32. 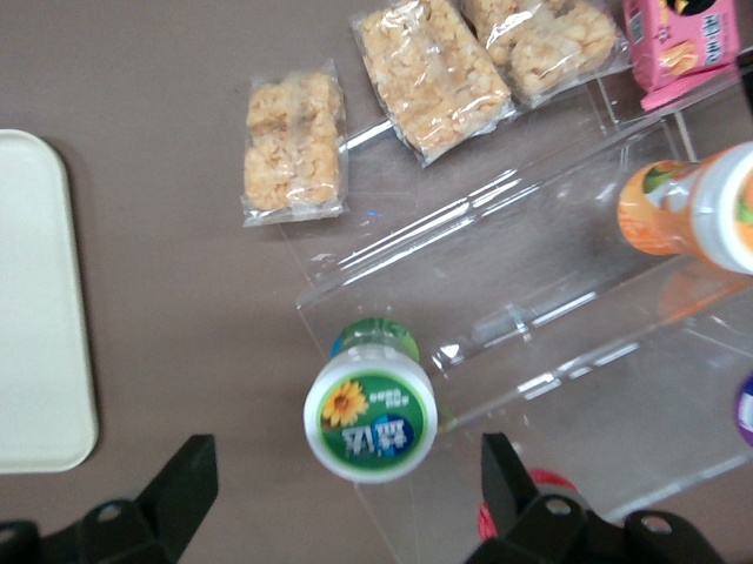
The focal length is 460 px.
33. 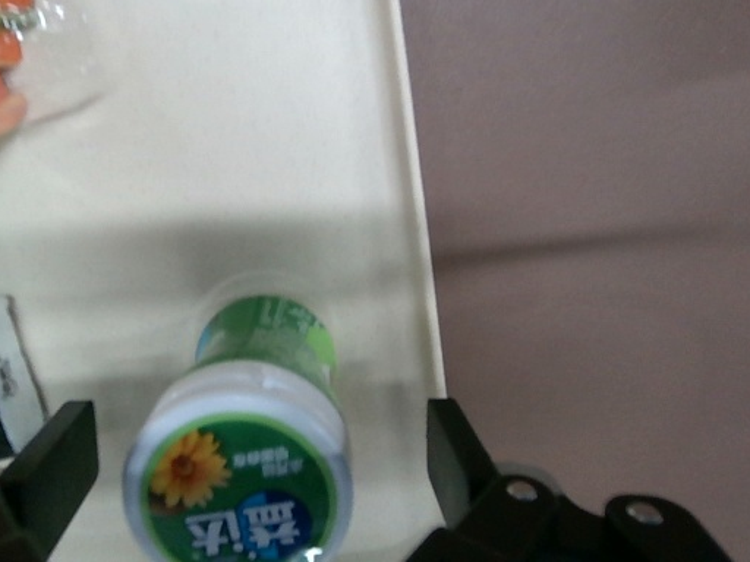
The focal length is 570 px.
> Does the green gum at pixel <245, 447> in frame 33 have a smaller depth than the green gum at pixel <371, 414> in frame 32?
yes
